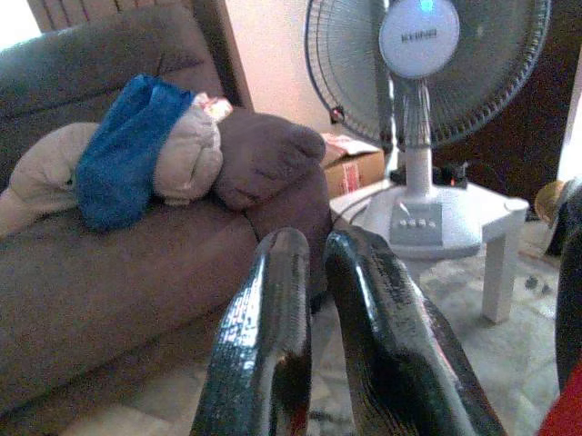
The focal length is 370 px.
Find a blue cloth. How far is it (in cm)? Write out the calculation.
Location: (130, 147)
Edges: (94, 229), (157, 79)
Size in the image = sqrt((157 - 94)**2 + (229 - 79)**2) = 163 px
True size ~ 38.6 cm
Depth = focal length * true size / size in the image = 370 * 38.6 / 163 = 87.6 cm
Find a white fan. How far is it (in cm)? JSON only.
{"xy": [416, 72], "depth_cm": 51.0}
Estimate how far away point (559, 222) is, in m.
1.04
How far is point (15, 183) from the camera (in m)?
0.94
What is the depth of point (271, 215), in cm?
86.4
